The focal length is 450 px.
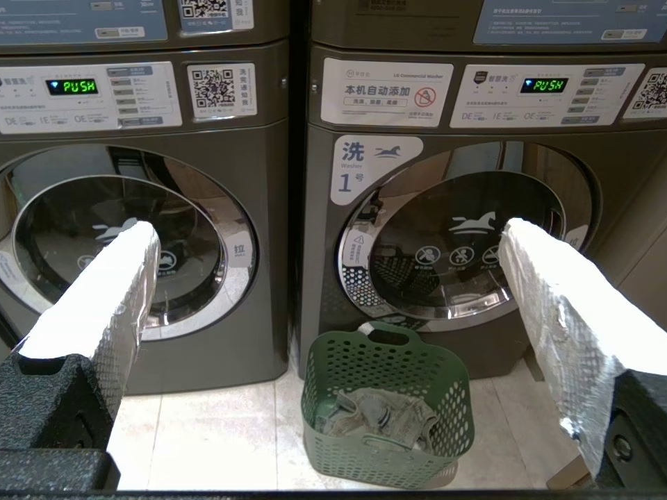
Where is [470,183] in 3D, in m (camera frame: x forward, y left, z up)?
(0.862, -0.248, 0.123)

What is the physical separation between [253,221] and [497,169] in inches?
18.22

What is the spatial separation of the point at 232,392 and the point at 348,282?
0.566m

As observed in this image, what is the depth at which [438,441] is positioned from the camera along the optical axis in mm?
1179

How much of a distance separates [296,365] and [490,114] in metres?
0.934

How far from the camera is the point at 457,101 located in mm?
719

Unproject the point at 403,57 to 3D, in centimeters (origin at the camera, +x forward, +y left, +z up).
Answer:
(66.3, -9.7, 27.7)

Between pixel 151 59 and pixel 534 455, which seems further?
pixel 534 455

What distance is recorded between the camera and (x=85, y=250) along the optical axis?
0.864 m

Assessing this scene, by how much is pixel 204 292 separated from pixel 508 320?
2.466 feet

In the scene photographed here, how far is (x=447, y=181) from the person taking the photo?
848mm

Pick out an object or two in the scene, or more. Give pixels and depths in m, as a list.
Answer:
- pale tiled floor (237, 430): 1.238 m
- green laundry basket (386, 389): 1.249 m

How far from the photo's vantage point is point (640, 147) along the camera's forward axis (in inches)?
33.75

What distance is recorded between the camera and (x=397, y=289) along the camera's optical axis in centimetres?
104.4

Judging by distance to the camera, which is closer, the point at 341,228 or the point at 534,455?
the point at 341,228

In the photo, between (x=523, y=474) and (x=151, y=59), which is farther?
(x=523, y=474)

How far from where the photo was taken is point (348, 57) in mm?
659

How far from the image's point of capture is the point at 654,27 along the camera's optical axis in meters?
0.685
